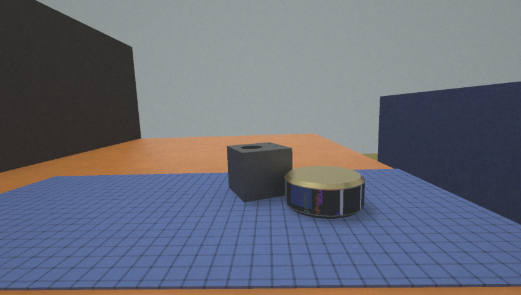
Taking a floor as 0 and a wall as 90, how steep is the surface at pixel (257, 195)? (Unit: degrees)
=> 90 deg
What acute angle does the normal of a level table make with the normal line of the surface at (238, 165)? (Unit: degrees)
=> 90 deg
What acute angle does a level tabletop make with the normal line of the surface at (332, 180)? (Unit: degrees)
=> 89 deg
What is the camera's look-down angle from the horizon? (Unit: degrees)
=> 9 deg
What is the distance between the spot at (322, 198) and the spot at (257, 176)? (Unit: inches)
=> 3.4 inches
